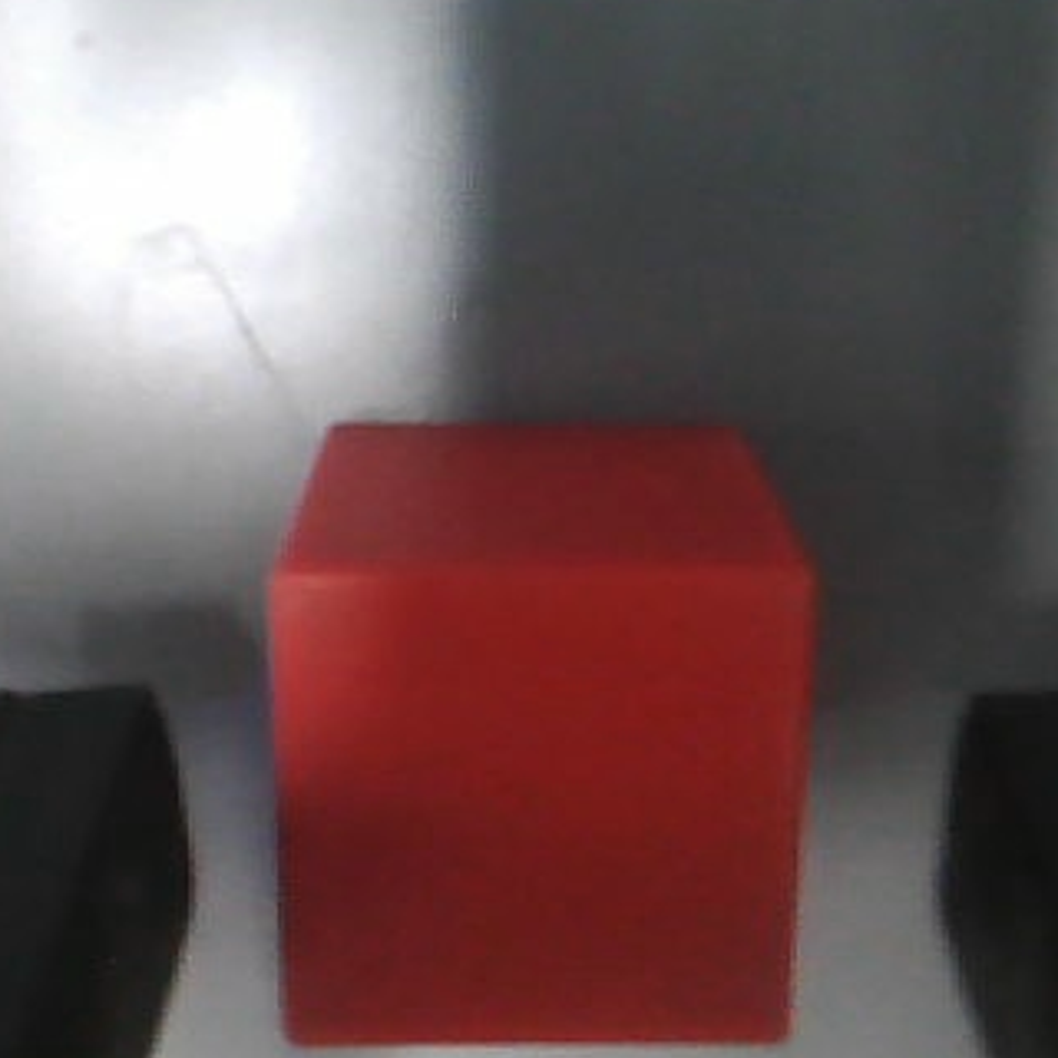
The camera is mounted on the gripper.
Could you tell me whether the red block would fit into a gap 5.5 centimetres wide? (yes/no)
yes
